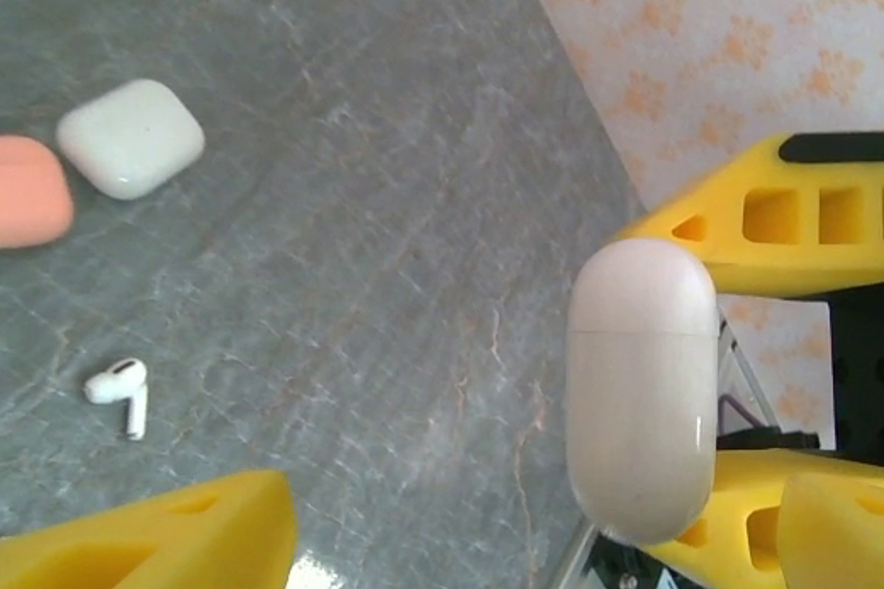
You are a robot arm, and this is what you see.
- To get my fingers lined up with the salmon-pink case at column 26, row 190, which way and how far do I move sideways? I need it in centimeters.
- About 19.9 cm to the left, I think.
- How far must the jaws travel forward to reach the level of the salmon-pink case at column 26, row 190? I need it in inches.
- 6.7 in forward.
